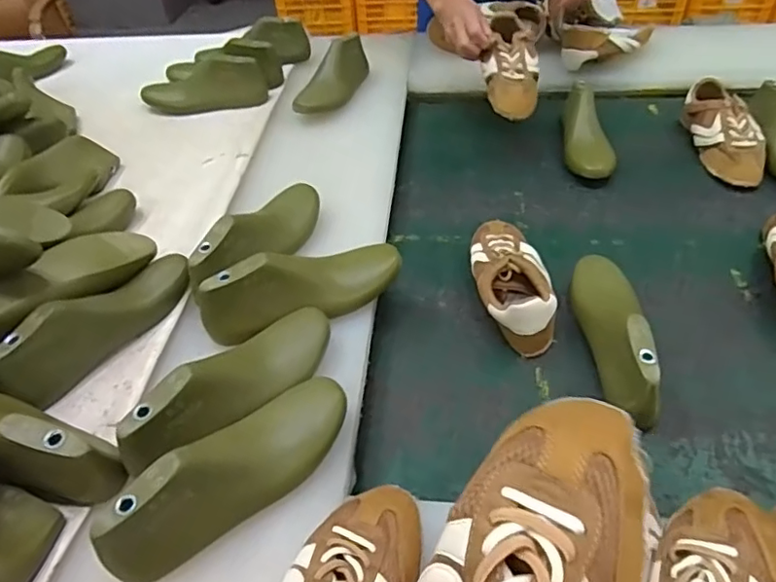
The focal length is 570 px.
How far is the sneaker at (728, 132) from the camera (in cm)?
91.5
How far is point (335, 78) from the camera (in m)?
1.01
